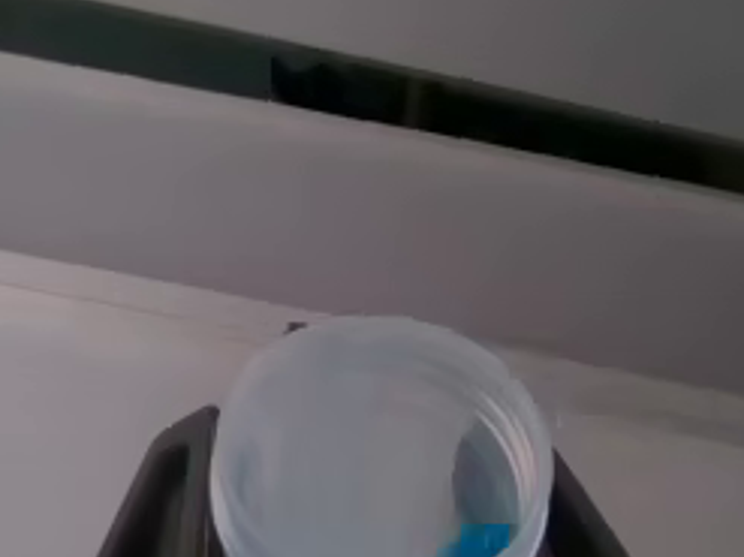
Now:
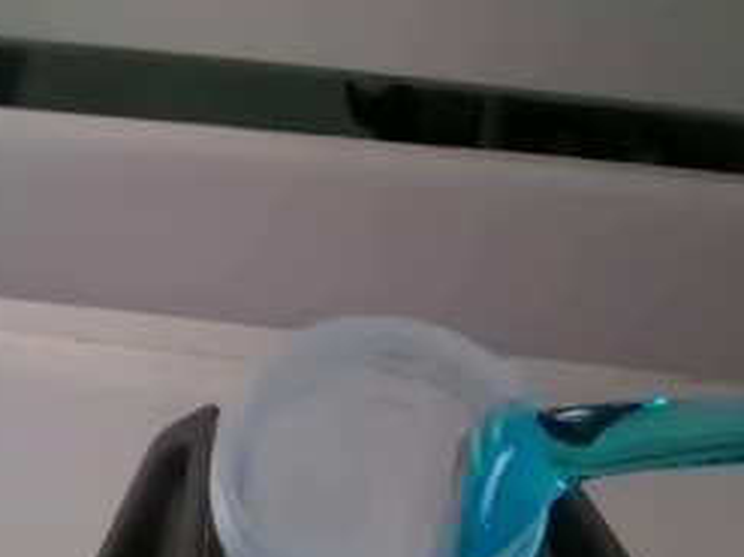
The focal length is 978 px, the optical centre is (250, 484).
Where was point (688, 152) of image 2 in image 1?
[598, 153]
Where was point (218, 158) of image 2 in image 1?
[141, 109]
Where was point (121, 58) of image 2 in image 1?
[46, 0]
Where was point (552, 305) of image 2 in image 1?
[461, 288]
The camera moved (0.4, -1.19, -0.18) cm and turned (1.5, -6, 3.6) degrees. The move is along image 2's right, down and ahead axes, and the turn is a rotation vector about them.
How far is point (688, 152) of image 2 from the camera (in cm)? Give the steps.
Match in image 1: (598, 153)
Lens distortion: small
Without the rotation = (598, 153) rotated by (-1.5, 6, -3.6) degrees = (693, 143)
Shift in y = 143 − 152 = -9 px, too small to triangulate
Depth by eye ≈ 138.0 cm
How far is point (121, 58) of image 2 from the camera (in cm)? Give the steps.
Match in image 1: (46, 0)
Lens distortion: small
Without the rotation = (46, 0) rotated by (-1.5, 6, -3.6) degrees = (125, 50)
Shift in y = 50 − 58 = -8 px, too small to triangulate
Depth by eye ≈ 140.2 cm
